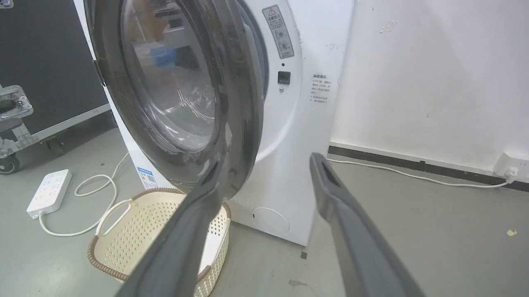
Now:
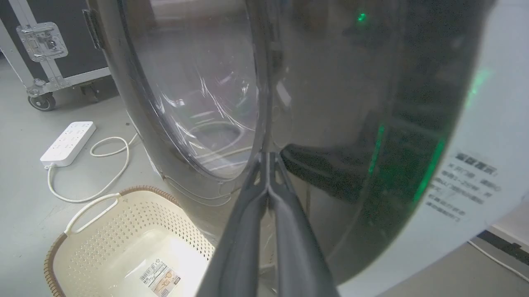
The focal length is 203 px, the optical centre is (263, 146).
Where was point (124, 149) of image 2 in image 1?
[108, 183]
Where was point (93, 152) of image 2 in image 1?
[78, 193]
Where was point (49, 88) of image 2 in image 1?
[18, 146]
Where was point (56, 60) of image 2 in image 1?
[23, 119]
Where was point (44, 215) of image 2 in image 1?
[51, 252]
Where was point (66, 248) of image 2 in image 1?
[101, 246]
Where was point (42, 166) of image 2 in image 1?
[30, 217]
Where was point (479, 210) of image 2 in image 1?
[330, 95]
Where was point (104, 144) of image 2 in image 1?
[87, 185]
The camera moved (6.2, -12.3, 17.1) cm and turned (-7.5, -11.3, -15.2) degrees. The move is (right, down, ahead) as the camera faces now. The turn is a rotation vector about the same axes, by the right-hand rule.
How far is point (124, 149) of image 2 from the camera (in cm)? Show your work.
Match in image 1: (108, 183)
Lens distortion: small
With the camera's turn undone = (108, 183) rotated by (7.5, 11.3, 15.2) degrees = (163, 122)
Parallax in x = 163 - 124 = 39 px
Pixels from centre = 163 - 263 = -100 px
Depth = (focal length × move right - pixels from centre × move ahead) / parallax = (203 × 6.2 - (-100) × 17.1) / 39 = (1258.6 - (-1710)) / 39 = 2968.6 / 39 = 76.1 cm
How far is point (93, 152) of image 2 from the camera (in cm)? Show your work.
Match in image 1: (78, 193)
Lens distortion: too large to triangulate
Depth by eye ≈ 75.0 cm
